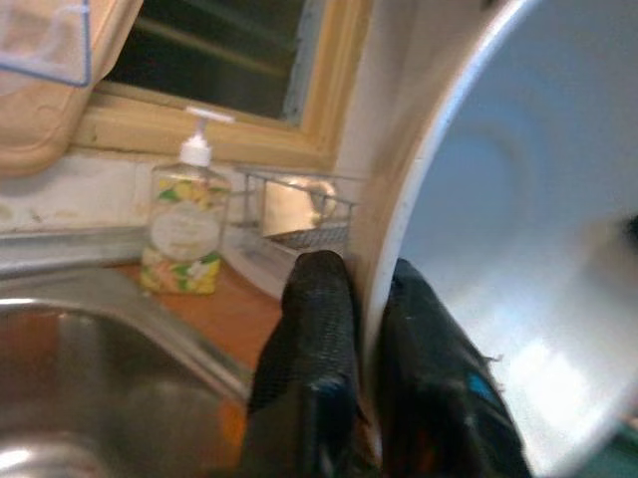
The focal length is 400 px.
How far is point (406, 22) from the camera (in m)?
0.776
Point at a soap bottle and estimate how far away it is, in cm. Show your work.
Pixel: (180, 254)
Edges: (178, 291), (199, 108)
Apparent span = sqrt((199 - 178)^2 + (291 - 108)^2) = 184 px
Physical span: about 17.8 cm
Depth = focal length * physical span / apparent span = 400 * 17.8 / 184 = 38.7 cm
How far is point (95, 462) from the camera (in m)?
0.336
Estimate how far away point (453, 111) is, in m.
0.061
